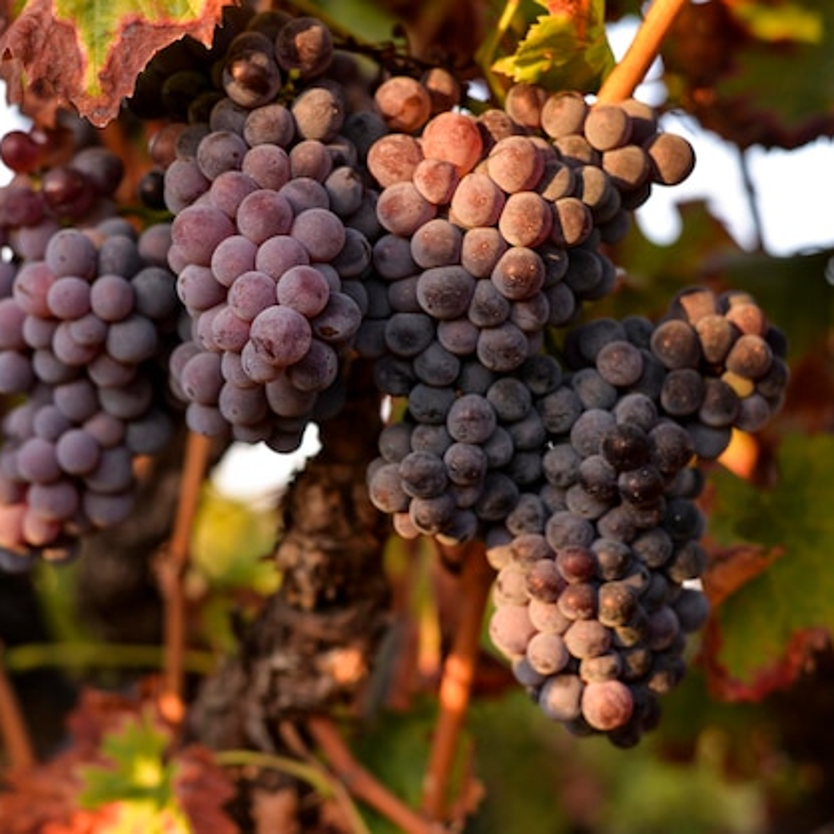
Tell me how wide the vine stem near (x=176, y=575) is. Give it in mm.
approximately 9 millimeters
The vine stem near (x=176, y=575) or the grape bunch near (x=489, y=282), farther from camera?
the vine stem
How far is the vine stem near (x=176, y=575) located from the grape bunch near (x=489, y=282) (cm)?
approximately 23.0 centimeters
